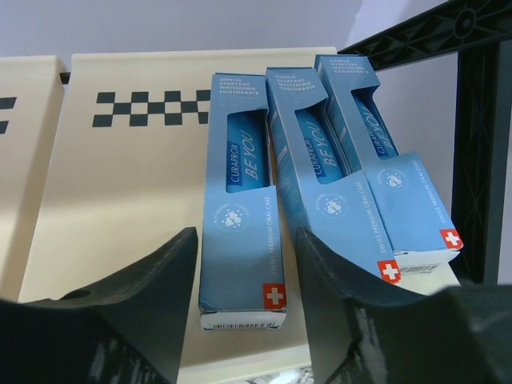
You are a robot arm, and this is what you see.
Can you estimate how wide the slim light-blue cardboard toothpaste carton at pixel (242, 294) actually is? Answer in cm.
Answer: 3.5 cm
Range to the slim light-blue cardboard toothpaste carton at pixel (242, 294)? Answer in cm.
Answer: 12.6 cm
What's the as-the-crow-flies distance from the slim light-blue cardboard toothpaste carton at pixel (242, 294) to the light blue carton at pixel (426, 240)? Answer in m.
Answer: 0.091 m
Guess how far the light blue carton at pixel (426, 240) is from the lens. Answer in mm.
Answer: 149 mm
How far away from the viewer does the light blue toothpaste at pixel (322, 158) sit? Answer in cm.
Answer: 17.7 cm
